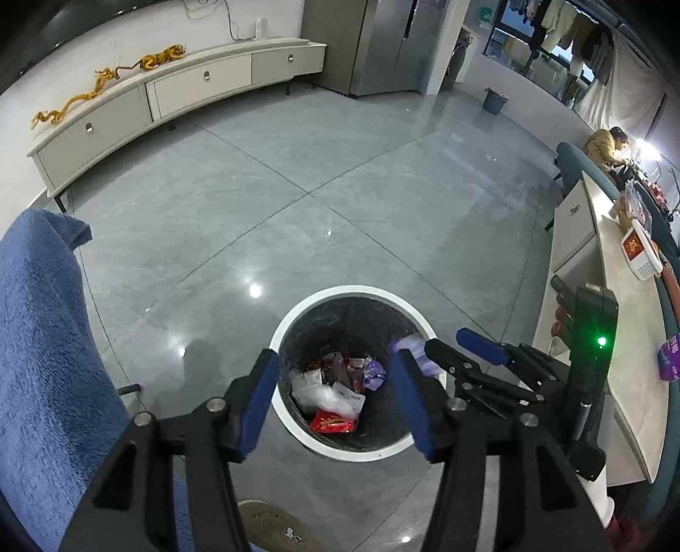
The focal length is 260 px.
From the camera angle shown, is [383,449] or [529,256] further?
[529,256]

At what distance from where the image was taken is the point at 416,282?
72.6cm

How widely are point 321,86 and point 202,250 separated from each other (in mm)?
1594

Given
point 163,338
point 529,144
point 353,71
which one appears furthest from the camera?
point 529,144

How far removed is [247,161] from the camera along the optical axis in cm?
91.8

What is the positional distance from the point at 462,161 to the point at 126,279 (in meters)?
1.586

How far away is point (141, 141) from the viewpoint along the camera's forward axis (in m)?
0.970

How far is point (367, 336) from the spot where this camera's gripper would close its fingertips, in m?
0.346

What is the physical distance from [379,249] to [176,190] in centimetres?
77.6

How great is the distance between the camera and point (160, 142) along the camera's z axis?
0.968 meters

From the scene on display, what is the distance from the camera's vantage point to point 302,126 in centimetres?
112.2

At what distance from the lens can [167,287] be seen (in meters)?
0.610

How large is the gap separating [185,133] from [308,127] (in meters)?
0.656

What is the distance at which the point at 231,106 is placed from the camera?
120.3 centimetres

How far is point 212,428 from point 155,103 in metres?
1.410

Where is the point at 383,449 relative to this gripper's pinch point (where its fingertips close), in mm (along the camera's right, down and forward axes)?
(58, 168, 143)

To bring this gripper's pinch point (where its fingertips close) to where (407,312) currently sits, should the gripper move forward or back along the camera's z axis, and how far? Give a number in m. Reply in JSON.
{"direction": "forward", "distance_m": 0.243}

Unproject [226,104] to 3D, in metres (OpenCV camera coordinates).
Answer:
(-0.683, -1.128, 1.219)

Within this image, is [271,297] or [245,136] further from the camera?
[245,136]

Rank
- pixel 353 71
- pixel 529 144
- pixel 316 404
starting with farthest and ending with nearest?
1. pixel 529 144
2. pixel 353 71
3. pixel 316 404

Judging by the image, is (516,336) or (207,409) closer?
(207,409)

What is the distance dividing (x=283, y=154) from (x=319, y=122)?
0.396m

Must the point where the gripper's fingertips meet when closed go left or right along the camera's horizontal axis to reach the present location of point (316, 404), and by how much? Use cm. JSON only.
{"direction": "left", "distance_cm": 3.1}

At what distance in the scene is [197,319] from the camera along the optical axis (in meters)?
0.581

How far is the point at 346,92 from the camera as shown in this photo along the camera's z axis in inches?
55.57

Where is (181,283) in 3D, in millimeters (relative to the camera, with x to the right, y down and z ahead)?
(-423, -9, 624)

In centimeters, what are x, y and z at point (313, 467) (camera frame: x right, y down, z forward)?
(-4.8, 38.6, 45.6)
